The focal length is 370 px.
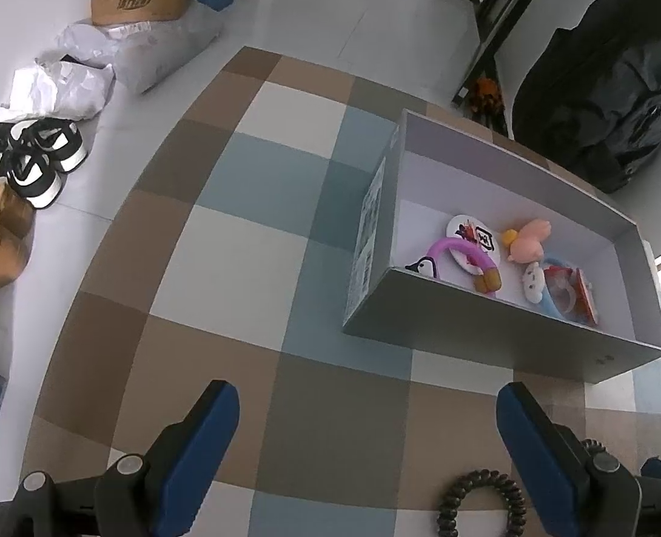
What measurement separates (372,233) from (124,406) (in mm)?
134

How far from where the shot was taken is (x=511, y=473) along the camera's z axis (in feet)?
0.518

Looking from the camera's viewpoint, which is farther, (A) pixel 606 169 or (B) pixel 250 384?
(A) pixel 606 169

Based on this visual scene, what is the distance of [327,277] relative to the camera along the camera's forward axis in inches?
7.44

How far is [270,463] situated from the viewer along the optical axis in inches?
5.49

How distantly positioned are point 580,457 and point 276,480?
118mm

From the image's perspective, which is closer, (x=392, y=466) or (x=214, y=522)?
(x=214, y=522)

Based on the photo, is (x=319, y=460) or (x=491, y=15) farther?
(x=491, y=15)

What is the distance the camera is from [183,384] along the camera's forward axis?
147 millimetres

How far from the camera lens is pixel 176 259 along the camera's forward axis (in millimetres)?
173

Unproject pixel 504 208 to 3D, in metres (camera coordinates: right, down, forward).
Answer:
(0.108, -0.039, 0.214)

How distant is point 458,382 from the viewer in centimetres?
17.7

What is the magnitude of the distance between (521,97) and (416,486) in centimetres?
65.7

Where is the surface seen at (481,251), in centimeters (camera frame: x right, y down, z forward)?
(8.7, -1.1, 20.3)

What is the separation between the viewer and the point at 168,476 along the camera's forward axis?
0.215ft

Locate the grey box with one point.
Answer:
(493, 330)

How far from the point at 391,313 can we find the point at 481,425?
8.2cm

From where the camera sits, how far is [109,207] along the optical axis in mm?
641

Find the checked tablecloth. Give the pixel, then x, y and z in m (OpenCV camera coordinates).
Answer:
[221,242], at (-0.055, -0.014, 0.183)
